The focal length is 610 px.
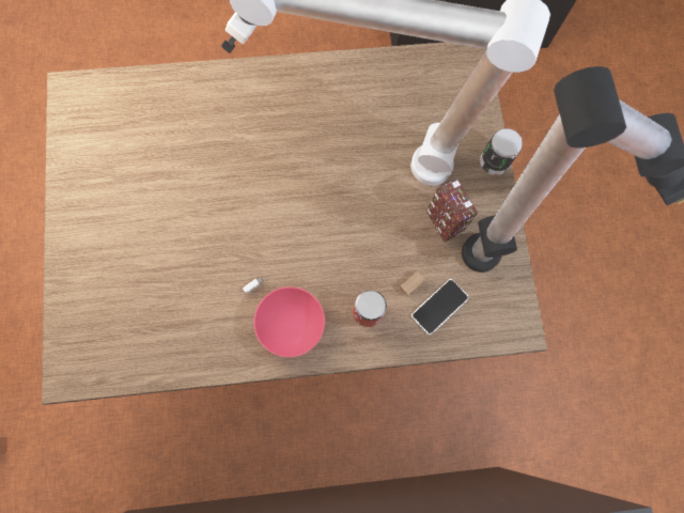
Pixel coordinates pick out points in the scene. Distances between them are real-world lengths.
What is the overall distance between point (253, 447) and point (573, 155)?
157.6 centimetres

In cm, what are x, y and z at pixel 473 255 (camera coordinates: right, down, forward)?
(33.6, -0.1, 155.1)

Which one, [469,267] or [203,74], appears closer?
[469,267]

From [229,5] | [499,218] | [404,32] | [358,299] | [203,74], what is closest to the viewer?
[404,32]

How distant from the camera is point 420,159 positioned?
5.019 feet

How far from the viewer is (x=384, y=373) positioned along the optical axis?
2180 mm

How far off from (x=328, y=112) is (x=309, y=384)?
3.212 feet

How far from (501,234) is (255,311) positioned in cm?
60.6

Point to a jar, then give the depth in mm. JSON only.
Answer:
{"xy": [500, 152], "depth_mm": 1530}

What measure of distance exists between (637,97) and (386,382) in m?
1.56

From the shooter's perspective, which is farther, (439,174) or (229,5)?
(229,5)

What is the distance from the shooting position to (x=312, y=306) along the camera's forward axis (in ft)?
4.97

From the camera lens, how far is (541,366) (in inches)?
86.82

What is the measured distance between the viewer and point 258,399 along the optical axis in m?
2.14

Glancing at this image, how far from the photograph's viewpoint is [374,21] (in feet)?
3.54

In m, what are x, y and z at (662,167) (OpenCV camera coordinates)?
(0.533, -0.149, 1.016)

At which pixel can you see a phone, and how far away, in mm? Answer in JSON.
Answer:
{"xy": [439, 307], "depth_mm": 1542}

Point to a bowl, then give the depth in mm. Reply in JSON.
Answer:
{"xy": [289, 322], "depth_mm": 1524}

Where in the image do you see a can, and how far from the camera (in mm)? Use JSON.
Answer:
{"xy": [369, 308], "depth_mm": 1432}

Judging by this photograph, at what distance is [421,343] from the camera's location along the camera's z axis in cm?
152.5

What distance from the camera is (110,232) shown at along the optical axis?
1.57 metres
